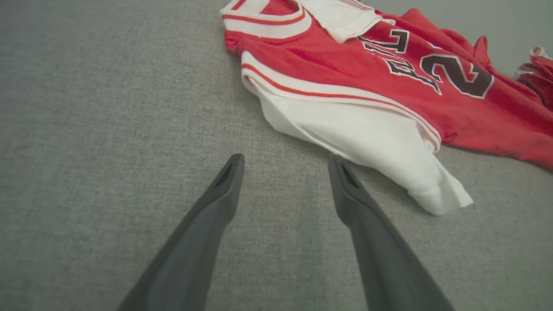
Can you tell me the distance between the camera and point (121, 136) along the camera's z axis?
0.341ft

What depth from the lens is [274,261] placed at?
9.8 centimetres

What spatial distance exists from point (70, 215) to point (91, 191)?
1.2cm

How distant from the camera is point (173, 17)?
0.538 ft

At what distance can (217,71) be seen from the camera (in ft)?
0.469

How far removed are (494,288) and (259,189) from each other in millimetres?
164

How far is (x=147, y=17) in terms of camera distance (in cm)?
15.6

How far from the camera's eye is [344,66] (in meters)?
0.178

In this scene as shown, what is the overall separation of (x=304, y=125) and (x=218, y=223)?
0.250 feet

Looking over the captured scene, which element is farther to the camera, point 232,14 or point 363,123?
point 232,14

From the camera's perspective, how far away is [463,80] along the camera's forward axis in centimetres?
23.0

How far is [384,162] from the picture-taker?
126 mm

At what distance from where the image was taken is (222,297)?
0.282 ft

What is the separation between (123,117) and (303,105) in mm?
102

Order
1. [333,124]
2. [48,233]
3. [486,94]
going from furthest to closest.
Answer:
[486,94], [333,124], [48,233]

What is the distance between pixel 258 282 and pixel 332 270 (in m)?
0.038

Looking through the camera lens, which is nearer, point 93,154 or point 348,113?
point 93,154

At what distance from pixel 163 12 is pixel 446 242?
0.262 meters

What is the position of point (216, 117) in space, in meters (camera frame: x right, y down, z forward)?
(-0.035, -0.019, 0.124)

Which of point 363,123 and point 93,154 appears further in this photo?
point 363,123

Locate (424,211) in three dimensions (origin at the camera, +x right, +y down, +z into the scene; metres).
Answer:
(0.095, 0.040, 0.133)

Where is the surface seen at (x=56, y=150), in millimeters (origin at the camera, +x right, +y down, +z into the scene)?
(-102, 1, 93)

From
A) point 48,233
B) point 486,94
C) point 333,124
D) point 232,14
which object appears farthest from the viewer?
point 486,94
